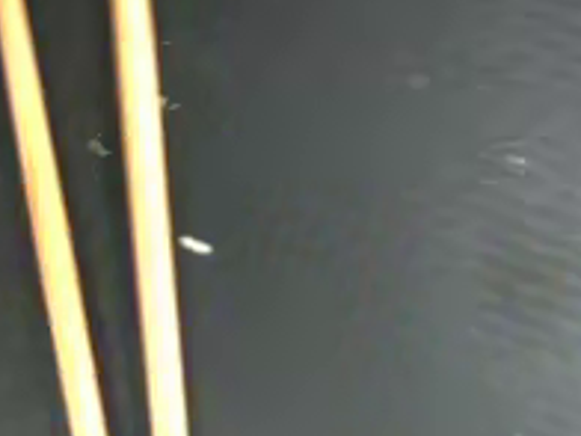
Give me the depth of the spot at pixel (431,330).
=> 9.0 in
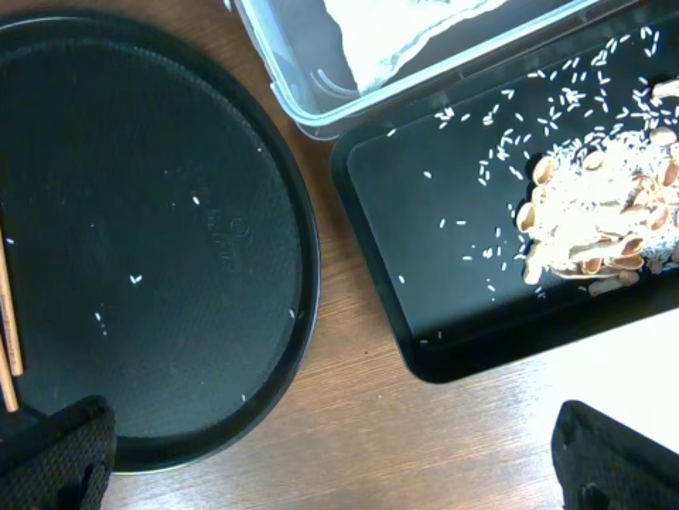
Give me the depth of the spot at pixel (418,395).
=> 14.7 in
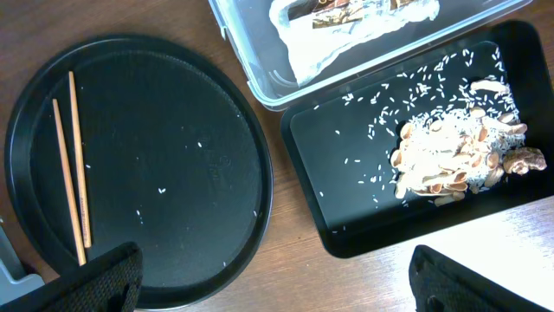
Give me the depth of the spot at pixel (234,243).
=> 14.7 in
